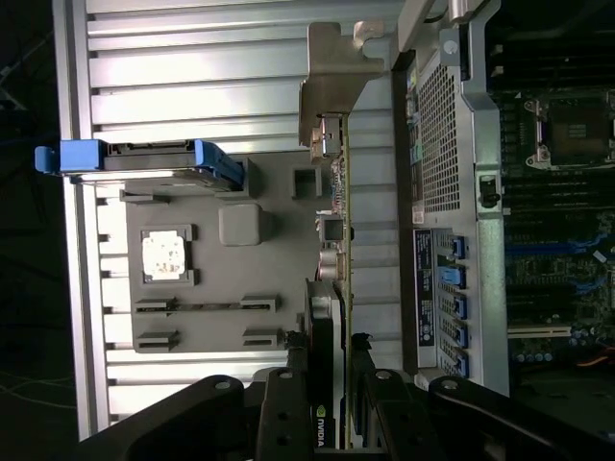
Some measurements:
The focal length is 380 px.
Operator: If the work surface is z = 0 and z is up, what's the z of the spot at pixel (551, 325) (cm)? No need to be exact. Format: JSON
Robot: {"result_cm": 2}
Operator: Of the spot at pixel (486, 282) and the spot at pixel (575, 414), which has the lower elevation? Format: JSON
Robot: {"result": "spot at pixel (575, 414)"}
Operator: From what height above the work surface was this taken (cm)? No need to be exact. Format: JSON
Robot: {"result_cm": 40}
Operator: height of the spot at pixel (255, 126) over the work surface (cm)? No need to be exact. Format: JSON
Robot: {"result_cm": 0}
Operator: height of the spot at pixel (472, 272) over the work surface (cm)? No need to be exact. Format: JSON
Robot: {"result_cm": 16}
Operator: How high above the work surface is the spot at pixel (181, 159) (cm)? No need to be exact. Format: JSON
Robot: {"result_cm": 16}
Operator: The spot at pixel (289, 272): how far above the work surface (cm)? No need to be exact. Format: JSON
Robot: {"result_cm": 0}
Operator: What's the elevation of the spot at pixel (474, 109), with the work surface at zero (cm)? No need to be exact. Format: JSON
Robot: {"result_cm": 16}
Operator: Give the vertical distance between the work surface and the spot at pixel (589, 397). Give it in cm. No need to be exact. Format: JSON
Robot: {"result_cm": 7}
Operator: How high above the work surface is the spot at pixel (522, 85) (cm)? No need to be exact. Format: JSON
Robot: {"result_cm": 2}
